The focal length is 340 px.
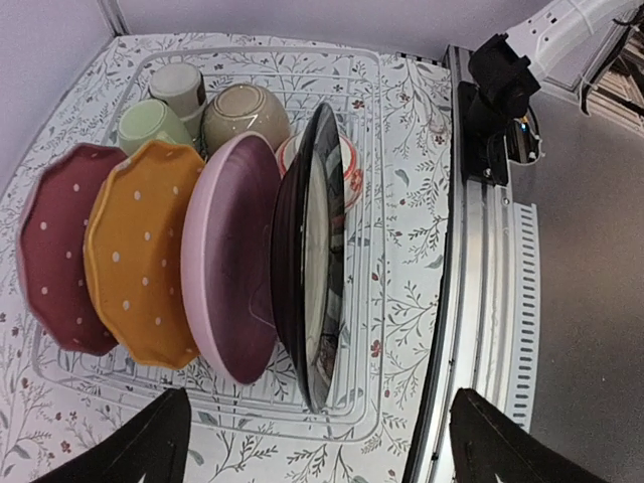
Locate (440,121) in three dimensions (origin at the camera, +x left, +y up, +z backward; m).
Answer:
(-0.179, 0.171, -0.468)

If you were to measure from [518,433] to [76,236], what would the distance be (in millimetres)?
332

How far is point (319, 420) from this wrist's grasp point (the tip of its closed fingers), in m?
0.256

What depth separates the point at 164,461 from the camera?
75 mm

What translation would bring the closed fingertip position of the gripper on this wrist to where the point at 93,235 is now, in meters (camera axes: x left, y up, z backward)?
(0.153, 0.052, -0.105)

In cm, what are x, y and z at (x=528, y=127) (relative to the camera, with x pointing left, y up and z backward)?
(-33.8, 17.7, -46.4)

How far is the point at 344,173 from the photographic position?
0.341 meters

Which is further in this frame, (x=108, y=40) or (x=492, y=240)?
(x=108, y=40)

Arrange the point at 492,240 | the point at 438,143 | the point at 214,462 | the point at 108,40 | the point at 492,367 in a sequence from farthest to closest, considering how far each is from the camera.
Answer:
1. the point at 108,40
2. the point at 438,143
3. the point at 492,240
4. the point at 492,367
5. the point at 214,462

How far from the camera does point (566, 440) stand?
0.944 ft

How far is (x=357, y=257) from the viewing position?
1.258 ft

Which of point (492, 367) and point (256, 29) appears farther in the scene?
point (256, 29)

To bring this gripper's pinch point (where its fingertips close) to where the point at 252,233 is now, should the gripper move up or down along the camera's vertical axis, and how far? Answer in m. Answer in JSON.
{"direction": "up", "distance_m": 0.054}

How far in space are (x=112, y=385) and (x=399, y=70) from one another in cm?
61.0

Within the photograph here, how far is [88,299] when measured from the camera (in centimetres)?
27.1

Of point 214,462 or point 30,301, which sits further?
point 214,462

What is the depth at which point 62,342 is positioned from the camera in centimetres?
21.9

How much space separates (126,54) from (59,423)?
2.130ft

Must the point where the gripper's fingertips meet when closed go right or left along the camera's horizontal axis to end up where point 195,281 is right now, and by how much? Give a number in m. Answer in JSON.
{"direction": "left", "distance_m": 0.068}

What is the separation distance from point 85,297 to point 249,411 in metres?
0.197

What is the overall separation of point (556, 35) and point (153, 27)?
2.493 feet

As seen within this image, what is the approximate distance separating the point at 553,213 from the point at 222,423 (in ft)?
1.626

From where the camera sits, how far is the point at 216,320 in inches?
7.96

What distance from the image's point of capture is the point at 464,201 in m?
0.413

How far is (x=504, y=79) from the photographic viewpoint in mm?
329

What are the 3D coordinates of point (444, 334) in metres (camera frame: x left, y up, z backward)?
(-0.136, -0.107, -0.347)

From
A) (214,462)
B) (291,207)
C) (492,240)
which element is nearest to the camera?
(291,207)
